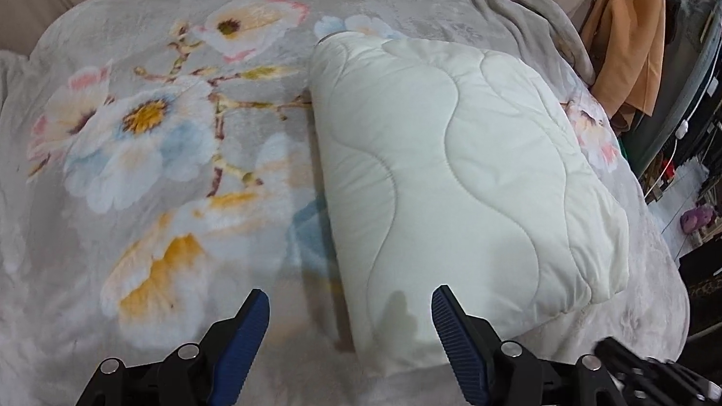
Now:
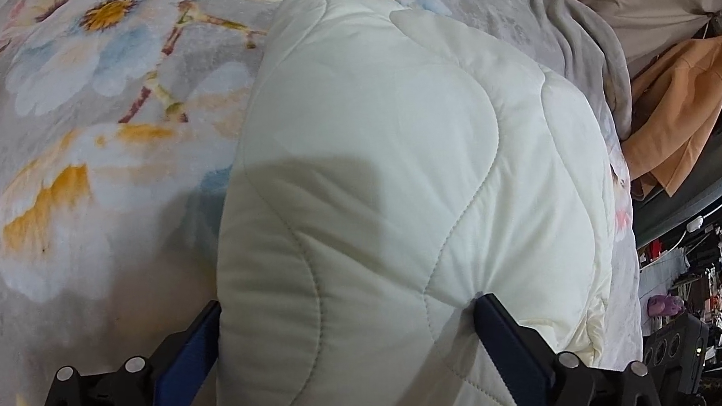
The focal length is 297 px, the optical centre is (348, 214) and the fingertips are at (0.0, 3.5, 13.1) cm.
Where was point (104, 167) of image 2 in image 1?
[209, 231]
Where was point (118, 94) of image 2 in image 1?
[195, 177]
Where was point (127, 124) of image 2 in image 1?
[215, 196]
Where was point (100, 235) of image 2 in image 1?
[225, 279]
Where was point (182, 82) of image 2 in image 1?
[245, 157]
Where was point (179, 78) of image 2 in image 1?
[241, 155]
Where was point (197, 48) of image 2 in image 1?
[243, 129]
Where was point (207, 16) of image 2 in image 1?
[237, 102]
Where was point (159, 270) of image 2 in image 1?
[281, 288]
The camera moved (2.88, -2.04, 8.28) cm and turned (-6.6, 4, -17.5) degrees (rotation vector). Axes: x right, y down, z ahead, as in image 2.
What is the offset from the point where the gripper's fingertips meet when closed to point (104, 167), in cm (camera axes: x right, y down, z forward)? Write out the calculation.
In image 1: (209, 231)
Lens distortion: too large to triangulate
Depth by eye: about 14.5 cm
Right of the camera: about -16.2 cm
Down from the camera: about -3.1 cm
Offset = (right, down, depth) - fingertips = (-16.2, -3.1, 14.5) - (0.0, 3.5, 13.1) = (-16.2, -6.6, 1.4) cm
Between the fingers? no
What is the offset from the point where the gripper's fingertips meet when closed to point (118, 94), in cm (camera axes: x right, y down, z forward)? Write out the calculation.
In image 1: (195, 177)
Lens distortion: too large to triangulate
Depth by eye: about 16.0 cm
Right of the camera: about -17.4 cm
Down from the camera: about -9.1 cm
Offset = (right, down, depth) - fingertips = (-17.4, -9.1, 16.0) - (0.0, 3.5, 13.1) = (-17.4, -12.6, 2.9) cm
Between the fingers? no
